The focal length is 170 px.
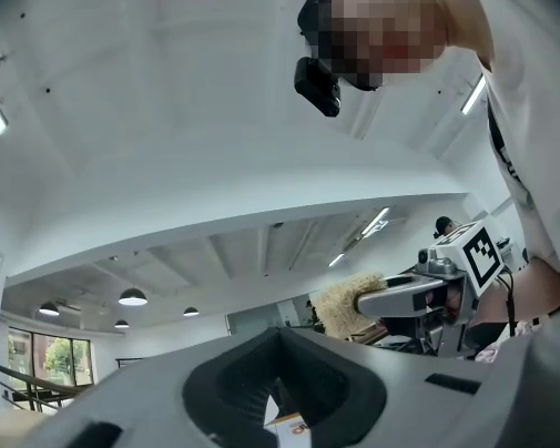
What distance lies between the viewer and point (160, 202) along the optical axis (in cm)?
132.6

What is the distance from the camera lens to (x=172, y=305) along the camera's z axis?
207.20 inches

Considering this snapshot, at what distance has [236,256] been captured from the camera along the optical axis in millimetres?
5259

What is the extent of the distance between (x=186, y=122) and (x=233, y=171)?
121.5cm

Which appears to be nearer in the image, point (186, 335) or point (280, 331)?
point (280, 331)

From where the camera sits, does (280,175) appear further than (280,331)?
Yes

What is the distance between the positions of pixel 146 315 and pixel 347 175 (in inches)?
302.21

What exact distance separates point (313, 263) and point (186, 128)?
6.480m

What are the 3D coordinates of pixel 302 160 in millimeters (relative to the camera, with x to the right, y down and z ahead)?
(255, -743, 1910)

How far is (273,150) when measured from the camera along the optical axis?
194.0 centimetres

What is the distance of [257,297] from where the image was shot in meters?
6.023

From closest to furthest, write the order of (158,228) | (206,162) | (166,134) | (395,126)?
(158,228), (206,162), (166,134), (395,126)

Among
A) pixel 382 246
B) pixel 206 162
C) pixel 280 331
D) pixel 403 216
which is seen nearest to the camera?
pixel 280 331

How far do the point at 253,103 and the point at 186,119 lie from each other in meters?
0.906

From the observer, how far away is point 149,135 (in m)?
1.909

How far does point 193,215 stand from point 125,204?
0.773 metres

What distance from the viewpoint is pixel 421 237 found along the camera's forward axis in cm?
410.7

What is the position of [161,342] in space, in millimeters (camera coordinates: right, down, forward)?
(-4412, 4218, 4447)

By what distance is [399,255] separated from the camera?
15.639 feet

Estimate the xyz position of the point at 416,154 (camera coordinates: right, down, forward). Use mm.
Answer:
(2739, -1486, 2805)

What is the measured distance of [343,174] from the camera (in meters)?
1.882

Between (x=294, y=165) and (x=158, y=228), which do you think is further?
(x=294, y=165)

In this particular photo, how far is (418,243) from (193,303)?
7971 millimetres
